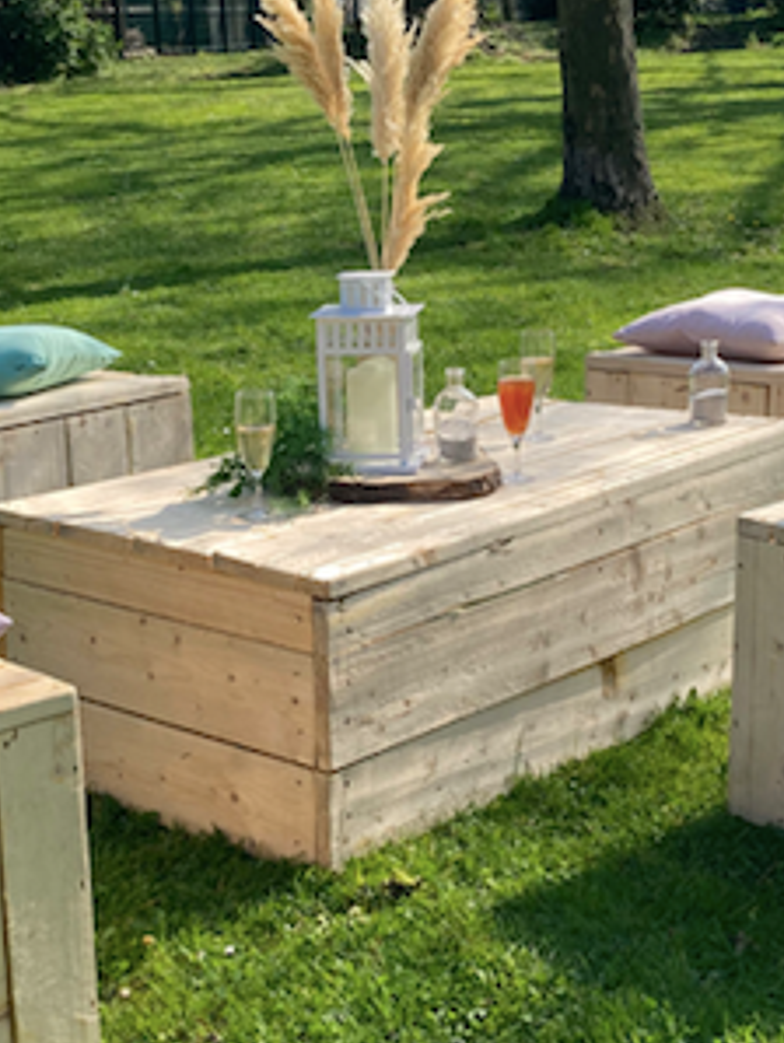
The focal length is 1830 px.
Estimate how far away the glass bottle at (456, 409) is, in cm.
395.4
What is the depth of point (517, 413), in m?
3.822
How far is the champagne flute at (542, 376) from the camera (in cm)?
400.2
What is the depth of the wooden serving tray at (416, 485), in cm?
363.9
